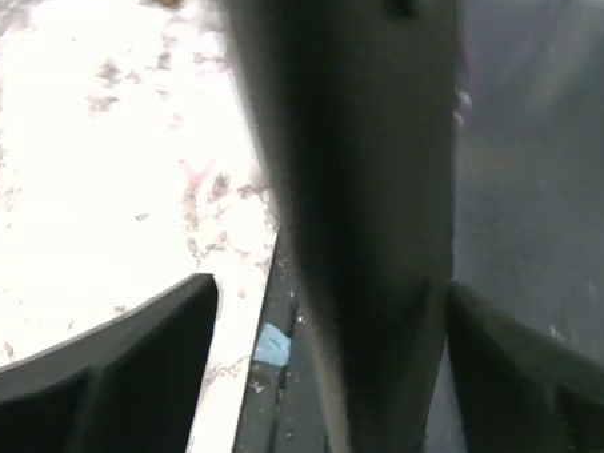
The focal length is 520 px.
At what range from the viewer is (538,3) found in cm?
71.4

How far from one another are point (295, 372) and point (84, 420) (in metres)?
0.38

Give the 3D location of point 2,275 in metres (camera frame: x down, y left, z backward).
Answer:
(0.040, 0.247, -0.450)

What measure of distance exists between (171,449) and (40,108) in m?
0.50

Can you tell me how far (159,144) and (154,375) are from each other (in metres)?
0.45

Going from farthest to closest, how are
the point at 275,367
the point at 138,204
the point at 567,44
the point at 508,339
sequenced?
1. the point at 567,44
2. the point at 138,204
3. the point at 275,367
4. the point at 508,339

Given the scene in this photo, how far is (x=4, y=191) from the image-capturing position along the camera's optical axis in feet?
1.59

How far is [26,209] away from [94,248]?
0.07 meters

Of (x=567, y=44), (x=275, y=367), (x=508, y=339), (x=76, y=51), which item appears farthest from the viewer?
(x=567, y=44)

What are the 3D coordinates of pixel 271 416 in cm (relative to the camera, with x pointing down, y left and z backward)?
(15.3, 2.4, -42.2)

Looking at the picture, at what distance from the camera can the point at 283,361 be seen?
0.44 m

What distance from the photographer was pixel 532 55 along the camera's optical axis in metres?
0.66

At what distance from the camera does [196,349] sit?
0.429 feet

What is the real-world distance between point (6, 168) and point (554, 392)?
1.732 ft

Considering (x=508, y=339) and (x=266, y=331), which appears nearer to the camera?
(x=508, y=339)

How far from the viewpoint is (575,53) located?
67.5 cm

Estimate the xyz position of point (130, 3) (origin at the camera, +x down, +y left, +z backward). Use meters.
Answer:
(-0.254, 0.195, -0.610)

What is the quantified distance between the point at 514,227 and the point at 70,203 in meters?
0.43

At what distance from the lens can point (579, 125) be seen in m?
0.61

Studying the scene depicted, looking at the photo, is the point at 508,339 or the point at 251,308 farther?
the point at 251,308

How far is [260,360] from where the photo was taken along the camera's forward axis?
1.453ft

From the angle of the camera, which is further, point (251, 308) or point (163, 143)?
point (163, 143)

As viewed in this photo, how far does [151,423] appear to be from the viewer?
101 mm
